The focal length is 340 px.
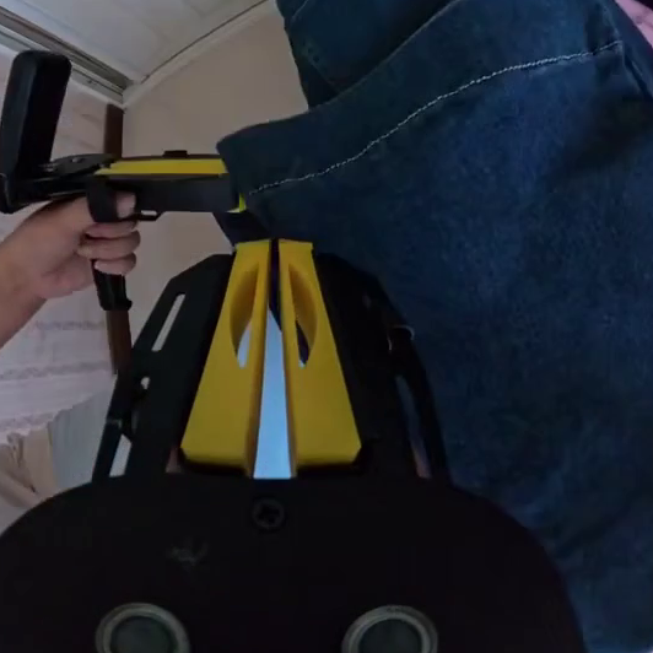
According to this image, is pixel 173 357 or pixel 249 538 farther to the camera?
pixel 173 357

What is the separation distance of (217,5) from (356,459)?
1.228m

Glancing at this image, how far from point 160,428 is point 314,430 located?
31mm

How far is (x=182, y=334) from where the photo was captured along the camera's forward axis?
81 mm

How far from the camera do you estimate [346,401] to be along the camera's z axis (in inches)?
2.95

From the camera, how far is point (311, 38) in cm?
18.5

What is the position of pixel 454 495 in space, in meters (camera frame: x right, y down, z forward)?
(0.023, 0.030, 0.056)

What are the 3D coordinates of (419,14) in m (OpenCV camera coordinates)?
(0.067, -0.182, 0.149)

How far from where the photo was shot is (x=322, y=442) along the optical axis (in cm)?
6.8

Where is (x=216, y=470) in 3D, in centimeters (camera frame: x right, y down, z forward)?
(-2.0, 2.9, 6.4)

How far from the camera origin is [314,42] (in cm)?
18.4

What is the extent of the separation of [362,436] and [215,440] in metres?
0.029

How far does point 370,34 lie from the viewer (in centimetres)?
16.6

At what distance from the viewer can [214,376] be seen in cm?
7.5

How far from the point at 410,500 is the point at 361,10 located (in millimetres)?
253

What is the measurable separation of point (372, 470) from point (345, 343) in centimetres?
3.2

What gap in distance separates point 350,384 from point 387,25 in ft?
0.710

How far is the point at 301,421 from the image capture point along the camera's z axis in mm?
71

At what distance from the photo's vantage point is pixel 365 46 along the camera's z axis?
0.559 ft
